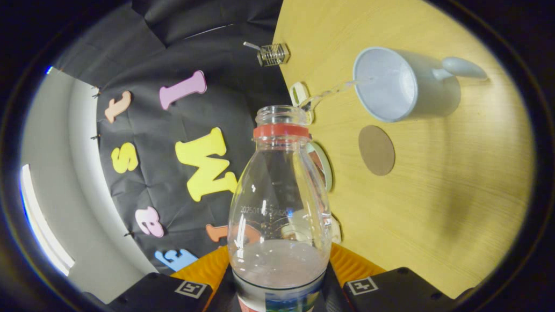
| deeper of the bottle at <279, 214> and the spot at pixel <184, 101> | the spot at pixel <184, 101> |
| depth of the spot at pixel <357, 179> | 13.9 in |
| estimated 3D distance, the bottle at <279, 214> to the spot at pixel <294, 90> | 21.3 in |
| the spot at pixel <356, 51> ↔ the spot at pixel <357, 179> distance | 11.8 in |
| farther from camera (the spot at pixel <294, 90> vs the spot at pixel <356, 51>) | the spot at pixel <294, 90> |
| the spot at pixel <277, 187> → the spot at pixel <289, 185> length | 0.2 in |
